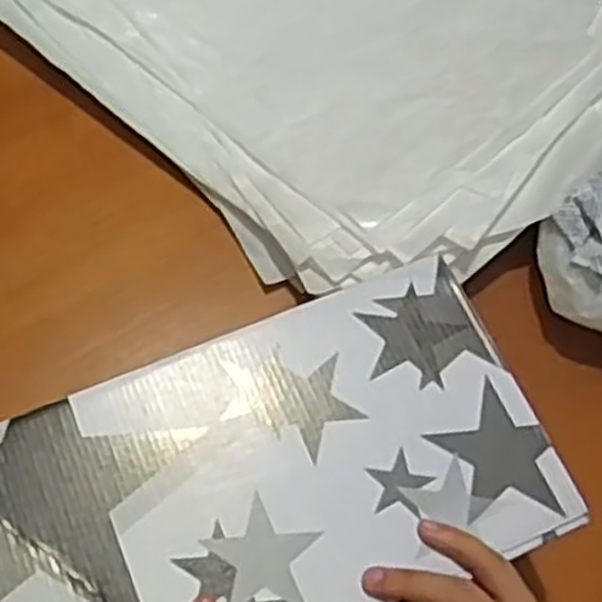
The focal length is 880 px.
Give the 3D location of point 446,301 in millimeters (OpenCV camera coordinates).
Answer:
(72, 0, 455)

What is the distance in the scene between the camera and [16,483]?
40.1 centimetres

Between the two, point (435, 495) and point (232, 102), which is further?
point (232, 102)

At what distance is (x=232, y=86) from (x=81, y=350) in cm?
20.3

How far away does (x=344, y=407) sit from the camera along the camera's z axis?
0.431m

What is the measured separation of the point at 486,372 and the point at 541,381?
0.142 m

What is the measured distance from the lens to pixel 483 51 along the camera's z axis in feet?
1.955

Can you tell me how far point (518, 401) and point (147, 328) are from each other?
0.731 ft

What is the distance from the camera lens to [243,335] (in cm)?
43.9

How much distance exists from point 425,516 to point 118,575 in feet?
0.465

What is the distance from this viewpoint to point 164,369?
16.91 inches

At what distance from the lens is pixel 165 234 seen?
55.8 cm

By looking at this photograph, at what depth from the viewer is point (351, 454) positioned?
42.4 cm

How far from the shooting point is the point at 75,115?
585mm

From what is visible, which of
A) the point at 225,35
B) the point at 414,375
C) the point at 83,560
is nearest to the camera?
the point at 83,560

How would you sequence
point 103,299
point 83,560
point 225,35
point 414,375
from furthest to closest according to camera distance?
point 225,35, point 103,299, point 414,375, point 83,560

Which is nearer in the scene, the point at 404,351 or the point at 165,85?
the point at 404,351

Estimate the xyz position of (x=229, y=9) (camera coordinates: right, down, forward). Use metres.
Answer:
(-0.049, -0.203, 0.603)

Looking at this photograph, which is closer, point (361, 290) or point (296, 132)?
point (361, 290)

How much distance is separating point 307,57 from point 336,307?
21.9 centimetres

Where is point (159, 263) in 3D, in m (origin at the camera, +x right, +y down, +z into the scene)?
(-0.089, -0.023, 0.551)

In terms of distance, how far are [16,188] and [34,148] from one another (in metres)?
0.032

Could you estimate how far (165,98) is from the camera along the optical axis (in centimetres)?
57.9
